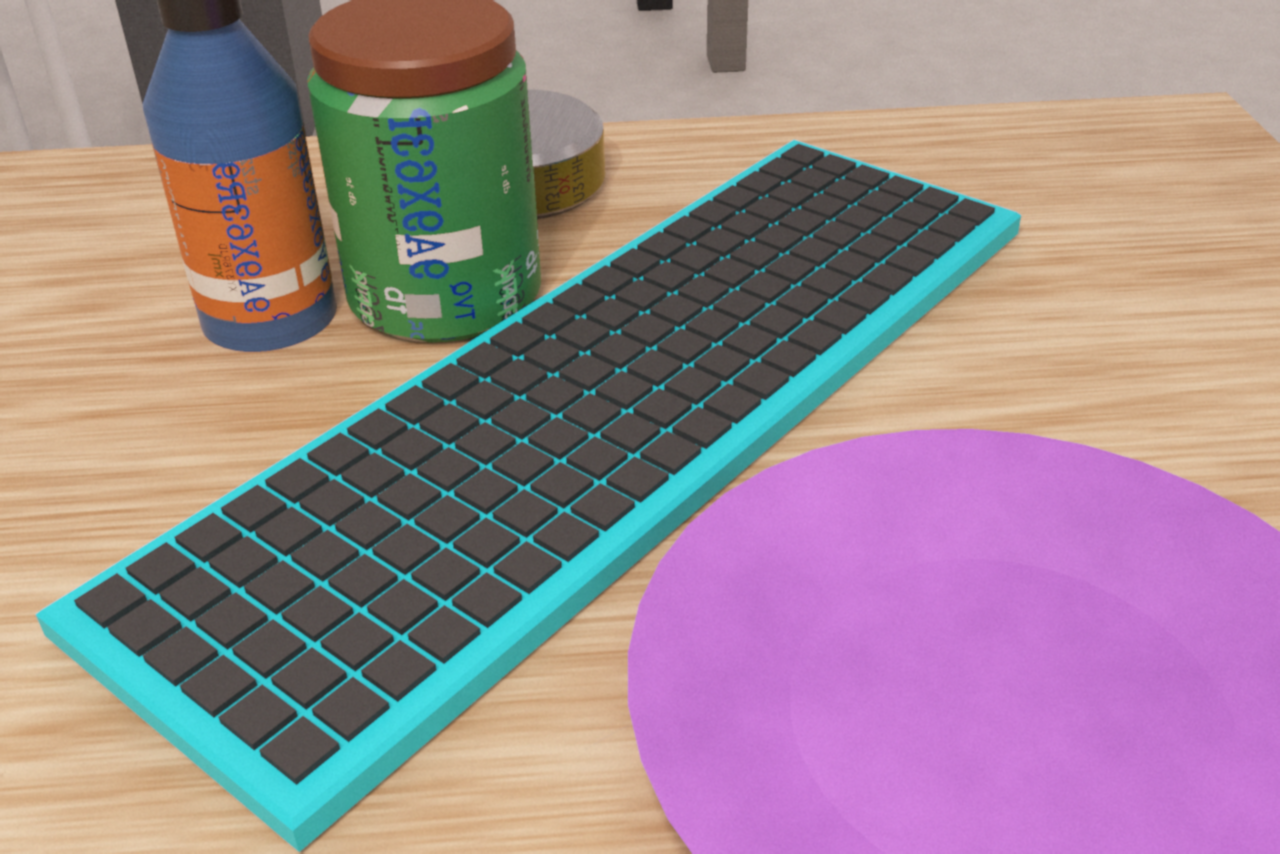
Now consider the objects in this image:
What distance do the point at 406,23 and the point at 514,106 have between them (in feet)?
0.174

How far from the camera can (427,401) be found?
0.502 metres

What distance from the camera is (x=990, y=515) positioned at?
457 mm

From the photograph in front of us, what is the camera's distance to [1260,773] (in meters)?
0.375

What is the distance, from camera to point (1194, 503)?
445 millimetres

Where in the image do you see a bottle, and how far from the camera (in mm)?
[238,181], 512 mm

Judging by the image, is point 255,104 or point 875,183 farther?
point 875,183

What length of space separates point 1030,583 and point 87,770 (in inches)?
11.92

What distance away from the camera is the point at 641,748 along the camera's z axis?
1.198 feet

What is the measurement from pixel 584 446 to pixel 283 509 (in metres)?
0.109

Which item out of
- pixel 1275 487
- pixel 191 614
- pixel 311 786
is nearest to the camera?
pixel 311 786

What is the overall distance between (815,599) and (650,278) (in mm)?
191

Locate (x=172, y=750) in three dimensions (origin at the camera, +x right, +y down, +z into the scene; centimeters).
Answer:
(-14.1, 9.7, 39.4)

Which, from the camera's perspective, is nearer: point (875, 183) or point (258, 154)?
point (258, 154)

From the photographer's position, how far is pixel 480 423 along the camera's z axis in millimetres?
496

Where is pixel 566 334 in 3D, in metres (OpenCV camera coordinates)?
(-0.030, -0.038, 0.537)

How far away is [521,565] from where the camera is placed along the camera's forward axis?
0.431 metres

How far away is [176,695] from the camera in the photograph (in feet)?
1.289
